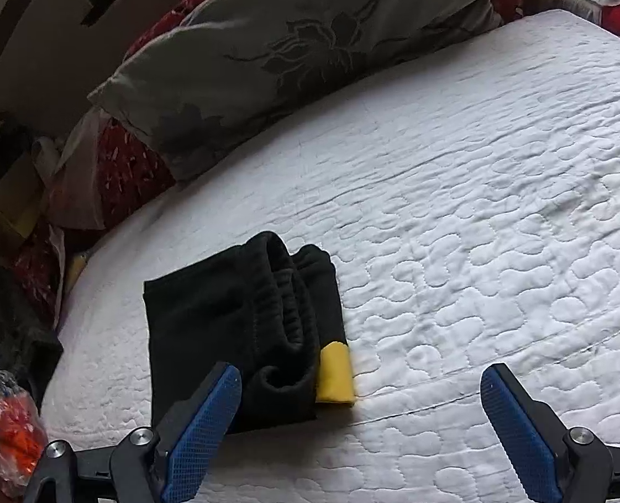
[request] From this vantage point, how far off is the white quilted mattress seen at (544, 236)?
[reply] 18.2 cm
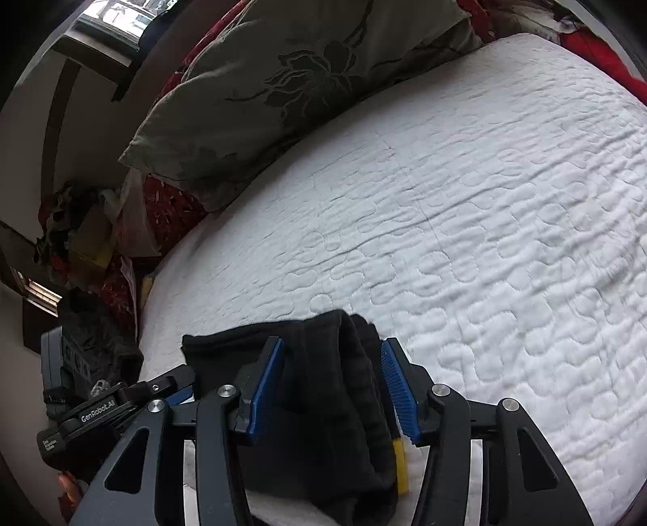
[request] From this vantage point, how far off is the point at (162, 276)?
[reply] 60.9 cm
